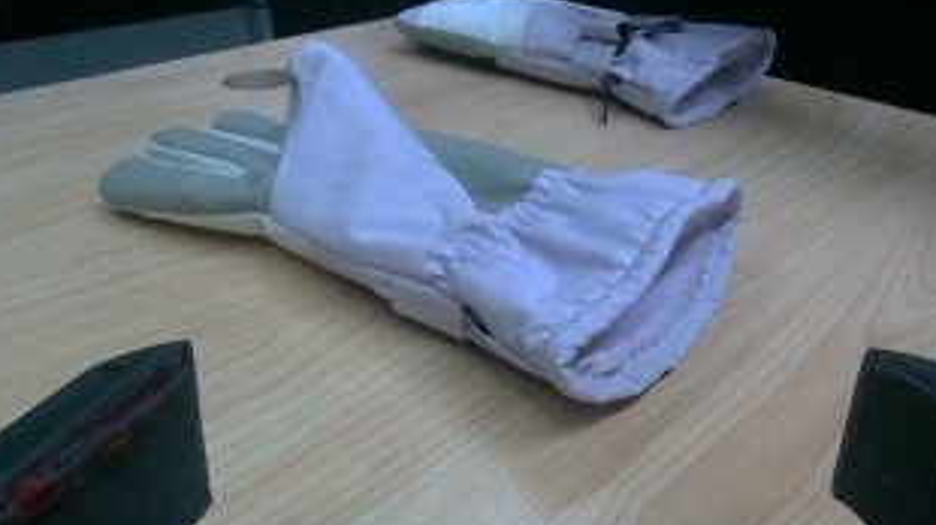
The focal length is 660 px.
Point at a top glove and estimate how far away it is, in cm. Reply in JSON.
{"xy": [677, 67], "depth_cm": 34.6}
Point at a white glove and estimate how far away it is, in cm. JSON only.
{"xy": [563, 264], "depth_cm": 18.1}
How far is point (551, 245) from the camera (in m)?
0.184
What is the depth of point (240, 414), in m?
0.181
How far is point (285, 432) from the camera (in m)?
0.176
